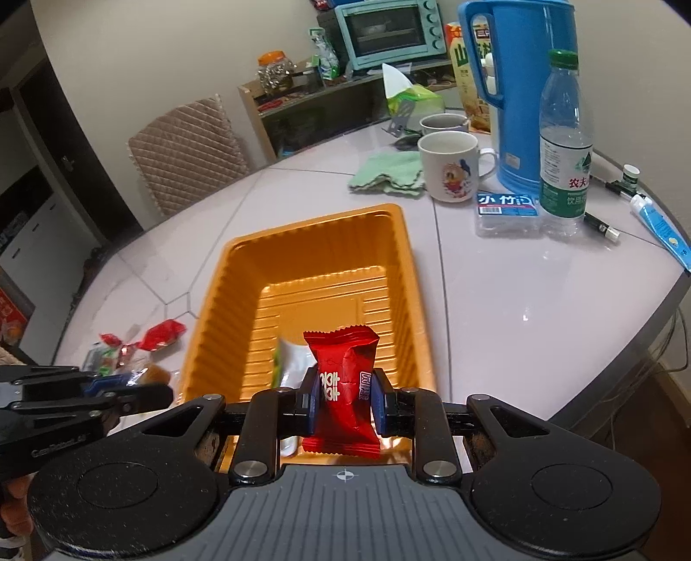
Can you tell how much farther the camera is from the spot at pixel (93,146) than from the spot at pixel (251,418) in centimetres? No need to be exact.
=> Around 97 cm, I think.
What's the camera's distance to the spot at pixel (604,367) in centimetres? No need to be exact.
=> Around 23 cm.
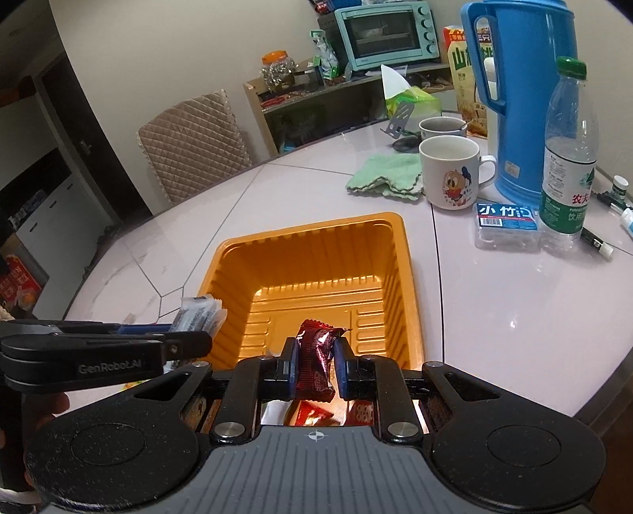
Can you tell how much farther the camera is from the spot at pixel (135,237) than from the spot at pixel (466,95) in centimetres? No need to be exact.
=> Around 17 cm, I think.
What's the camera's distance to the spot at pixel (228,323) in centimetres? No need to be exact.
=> Around 31 cm.
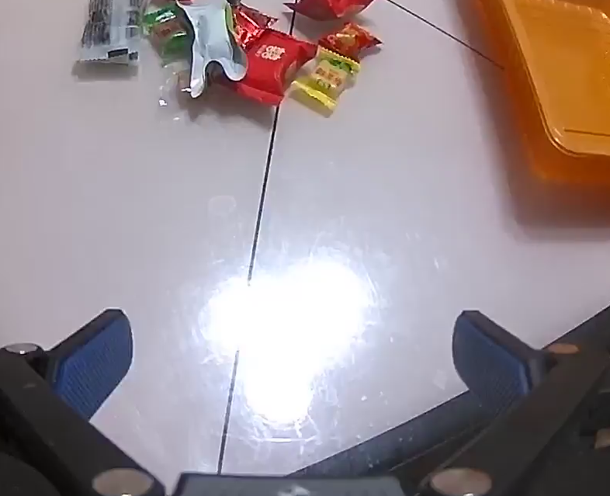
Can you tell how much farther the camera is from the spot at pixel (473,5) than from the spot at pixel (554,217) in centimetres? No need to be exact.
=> Around 10 cm, I think.
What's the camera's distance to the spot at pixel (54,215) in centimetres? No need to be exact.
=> Around 32 cm.
